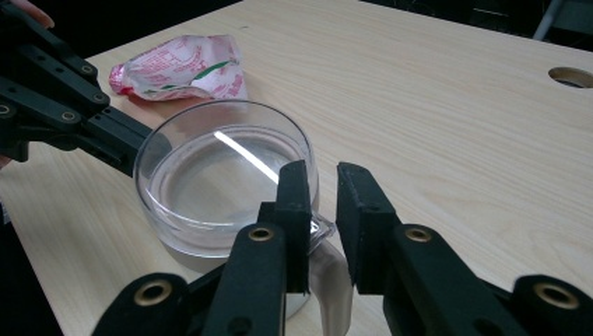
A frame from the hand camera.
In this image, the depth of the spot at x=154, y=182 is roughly 13 cm.
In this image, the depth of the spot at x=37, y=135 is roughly 15 cm.
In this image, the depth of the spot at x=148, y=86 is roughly 29 cm.
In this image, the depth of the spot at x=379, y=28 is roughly 48 cm.
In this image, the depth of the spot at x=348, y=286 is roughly 9 cm.
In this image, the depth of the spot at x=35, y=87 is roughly 16 cm.
